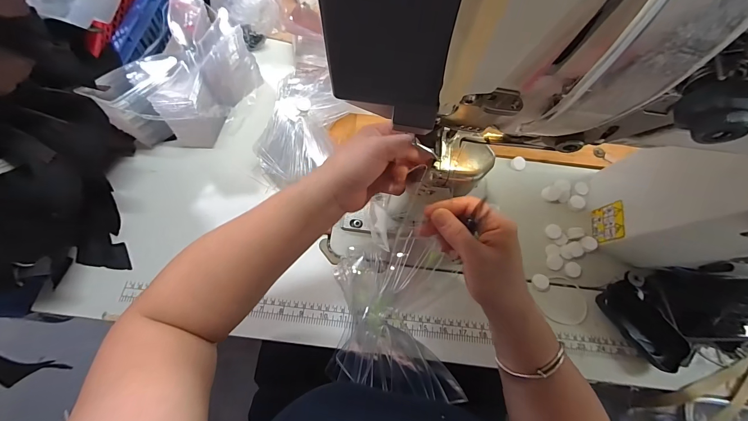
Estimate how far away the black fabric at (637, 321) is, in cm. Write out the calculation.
Edge pixels: (606, 286), (680, 367)
Actual size ≈ 14.1 cm
Apparent size = √((680 − 606)² + (367 − 286)²) = 110 px
Focal length ≈ 330 px
Distance from the camera = focal length × actual size / apparent size = 330 × 14.1 / 110 = 42.3 cm
